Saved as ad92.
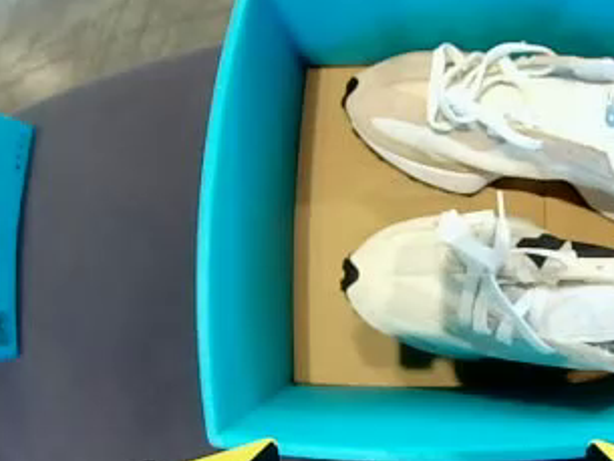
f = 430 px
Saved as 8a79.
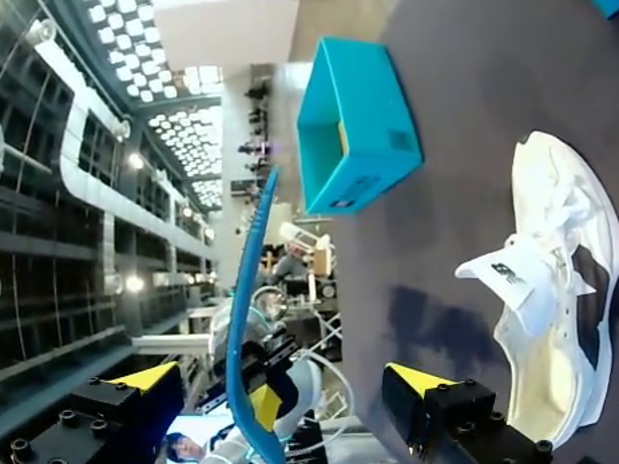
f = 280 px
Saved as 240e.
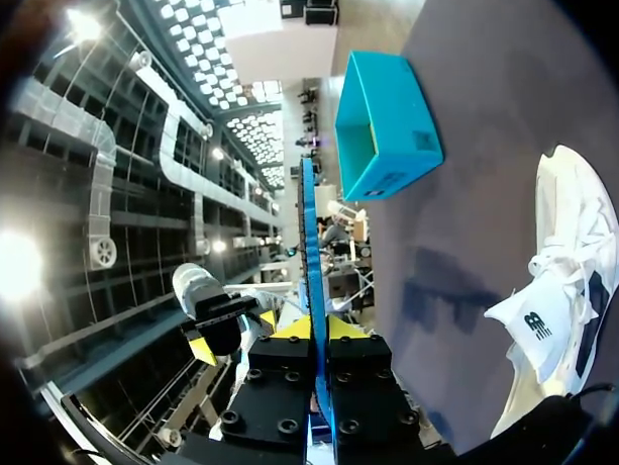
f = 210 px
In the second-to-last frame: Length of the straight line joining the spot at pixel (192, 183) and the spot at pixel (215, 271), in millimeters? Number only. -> 2693
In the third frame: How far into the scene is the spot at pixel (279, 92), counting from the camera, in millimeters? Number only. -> 6417
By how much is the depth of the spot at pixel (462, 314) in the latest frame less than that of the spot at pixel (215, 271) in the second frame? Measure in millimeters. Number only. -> 7478
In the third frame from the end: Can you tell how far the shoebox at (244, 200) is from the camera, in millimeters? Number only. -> 269
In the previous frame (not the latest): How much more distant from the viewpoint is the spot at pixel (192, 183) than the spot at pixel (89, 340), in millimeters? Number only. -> 3260
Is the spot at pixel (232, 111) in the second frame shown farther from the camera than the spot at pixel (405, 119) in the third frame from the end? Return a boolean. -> true
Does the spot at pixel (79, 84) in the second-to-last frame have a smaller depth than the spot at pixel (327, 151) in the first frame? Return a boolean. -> false
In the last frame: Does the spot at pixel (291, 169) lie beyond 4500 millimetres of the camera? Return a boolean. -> true
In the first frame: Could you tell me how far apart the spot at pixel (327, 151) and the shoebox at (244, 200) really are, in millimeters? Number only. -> 115
